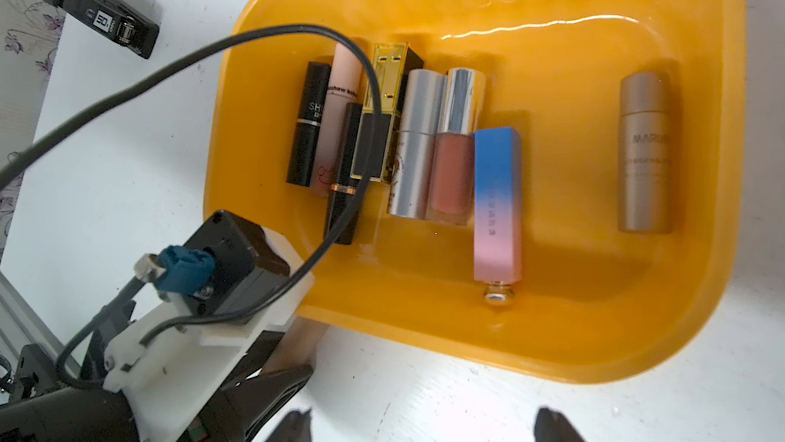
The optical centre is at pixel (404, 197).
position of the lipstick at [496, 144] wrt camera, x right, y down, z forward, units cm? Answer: (4.0, -2.3, 20.2)
